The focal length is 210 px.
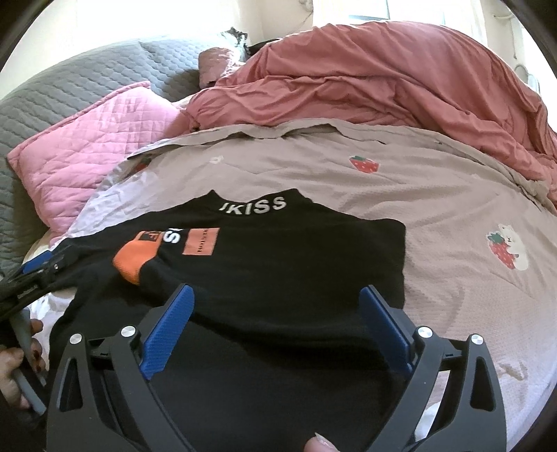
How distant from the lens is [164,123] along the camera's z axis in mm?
617

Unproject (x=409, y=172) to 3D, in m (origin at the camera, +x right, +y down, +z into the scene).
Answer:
(0.233, -0.098, 0.316)

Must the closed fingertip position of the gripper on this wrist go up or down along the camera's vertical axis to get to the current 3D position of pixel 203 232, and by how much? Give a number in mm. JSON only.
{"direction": "up", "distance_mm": 31}

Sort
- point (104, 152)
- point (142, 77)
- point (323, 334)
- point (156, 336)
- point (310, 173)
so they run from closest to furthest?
1. point (156, 336)
2. point (323, 334)
3. point (310, 173)
4. point (104, 152)
5. point (142, 77)

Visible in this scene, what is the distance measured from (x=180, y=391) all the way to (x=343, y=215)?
0.260m

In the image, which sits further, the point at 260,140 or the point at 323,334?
the point at 260,140

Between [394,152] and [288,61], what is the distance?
391 mm

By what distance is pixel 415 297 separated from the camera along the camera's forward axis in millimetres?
175

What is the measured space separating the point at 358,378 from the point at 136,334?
14.9 cm

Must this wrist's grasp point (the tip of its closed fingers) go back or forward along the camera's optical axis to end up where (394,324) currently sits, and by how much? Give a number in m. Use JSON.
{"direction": "back", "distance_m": 0.054}

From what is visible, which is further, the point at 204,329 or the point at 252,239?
the point at 252,239

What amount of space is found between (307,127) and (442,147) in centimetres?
32.5

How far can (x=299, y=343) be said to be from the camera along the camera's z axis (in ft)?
0.483

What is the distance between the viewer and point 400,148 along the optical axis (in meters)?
0.376

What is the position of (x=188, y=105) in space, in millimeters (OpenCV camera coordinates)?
(-349, -485, 687)

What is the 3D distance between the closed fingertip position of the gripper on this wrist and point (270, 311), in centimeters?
5.5

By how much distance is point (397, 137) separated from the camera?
399mm

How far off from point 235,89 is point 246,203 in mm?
464

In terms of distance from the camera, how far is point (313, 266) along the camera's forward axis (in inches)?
8.04

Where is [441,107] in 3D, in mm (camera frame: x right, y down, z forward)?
(402, -294, 341)

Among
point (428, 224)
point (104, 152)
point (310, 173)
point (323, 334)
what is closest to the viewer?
point (323, 334)

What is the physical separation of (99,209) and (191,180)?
266 mm

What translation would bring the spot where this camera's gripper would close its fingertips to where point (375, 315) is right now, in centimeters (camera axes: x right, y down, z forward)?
(4.7, 0.6, -3.8)

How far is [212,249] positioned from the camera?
0.247m

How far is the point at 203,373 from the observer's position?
0.449ft

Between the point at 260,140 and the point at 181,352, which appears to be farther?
the point at 260,140

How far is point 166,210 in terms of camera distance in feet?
1.068
